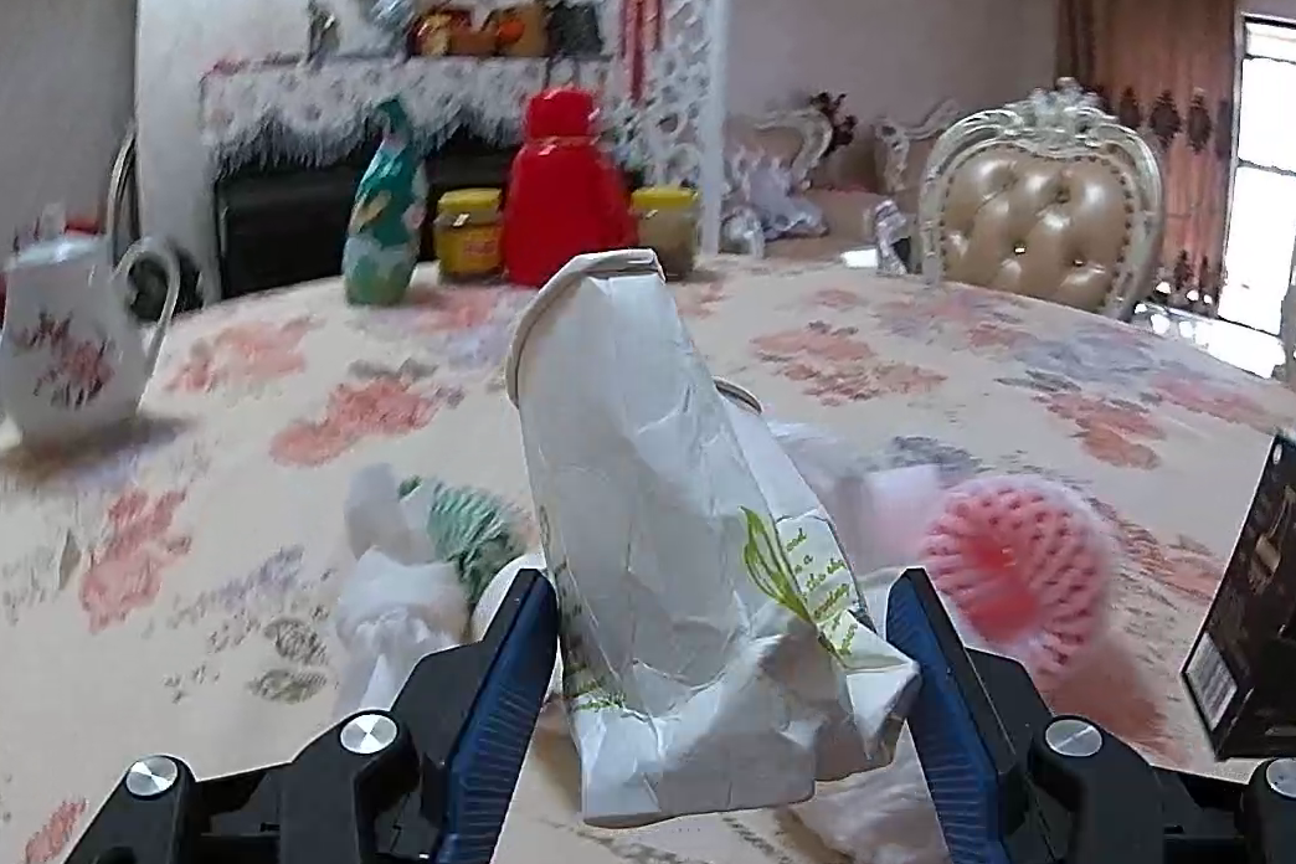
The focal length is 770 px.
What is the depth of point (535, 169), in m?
0.860
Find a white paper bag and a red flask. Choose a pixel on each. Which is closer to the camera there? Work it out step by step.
White paper bag: at (728, 664), depth ≈ 9.9 cm
Red flask: at (569, 199), depth ≈ 86.3 cm
Comparison: 9.9 < 86.3
Closer to the camera: white paper bag
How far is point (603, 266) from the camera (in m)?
0.139
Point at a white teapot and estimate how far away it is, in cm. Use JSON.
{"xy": [99, 368], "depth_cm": 39.4}
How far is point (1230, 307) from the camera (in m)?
4.519
